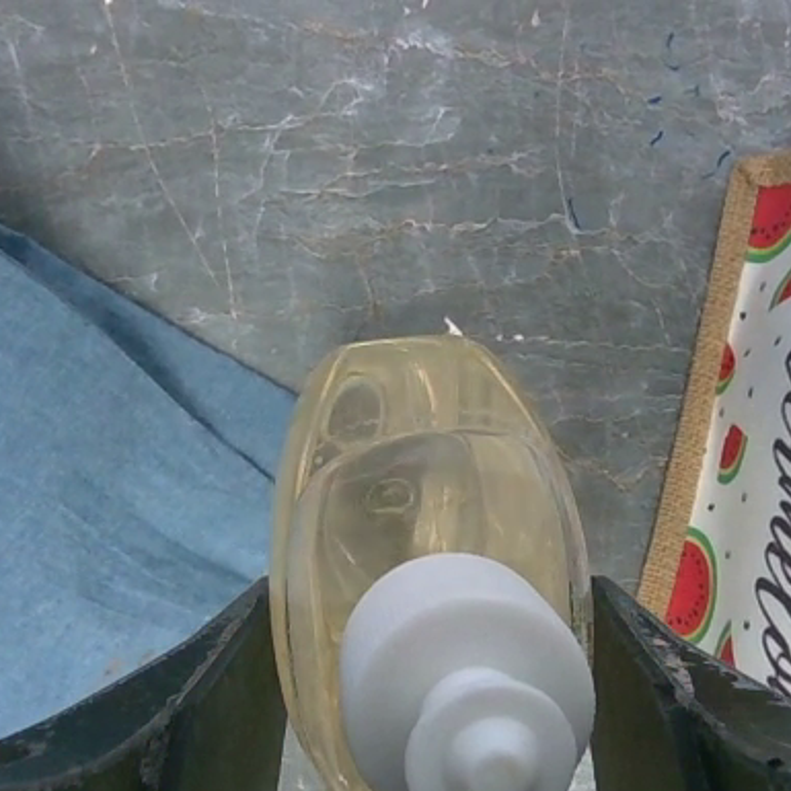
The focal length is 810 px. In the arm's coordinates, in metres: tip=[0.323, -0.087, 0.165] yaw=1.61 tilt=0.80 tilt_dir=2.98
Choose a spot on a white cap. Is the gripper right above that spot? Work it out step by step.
White cap: pixel (467, 679)
Going straight down, the gripper lands at: (437, 595)
Offset right in the picture ≈ -0.006 m, after correcting for the viewing angle (in raw pixels, the point is right of the landing spot)
Offset up in the picture ≈ 0.001 m
Picture right, in the arm's axes = (cos(yaw), sin(yaw)) = (cos(1.61), sin(1.61)) = (-0.039, 0.999)
Picture up, in the arm's axes = (-sin(yaw), cos(yaw)) = (-0.999, -0.039)
Move = offset right × picture right + offset up × picture up = -0.006 × (-0.039, 0.999) + 0.001 × (-0.999, -0.039) = (-0.001, -0.006) m
Goal = tip + move = (0.323, -0.087) + (-0.001, -0.006) = (0.322, -0.093) m
Length of the move = √((-0.001)² + (-0.006)²) = 0.006 m
Lined up (within 0.02 m)? 0.006 < 0.02, so yes
